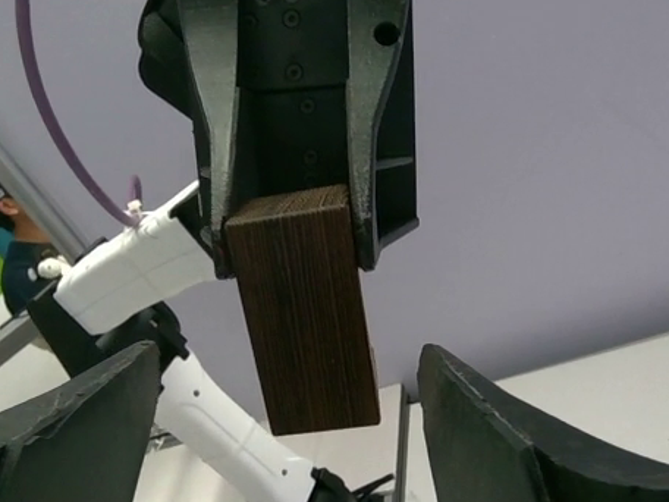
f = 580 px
depth to point (189, 413) - 50.7 cm.
larger camera distance point (499, 144) or point (269, 490) - Point (499, 144).
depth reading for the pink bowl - Can't see any pink bowl.
dark block pixel - (302, 308)
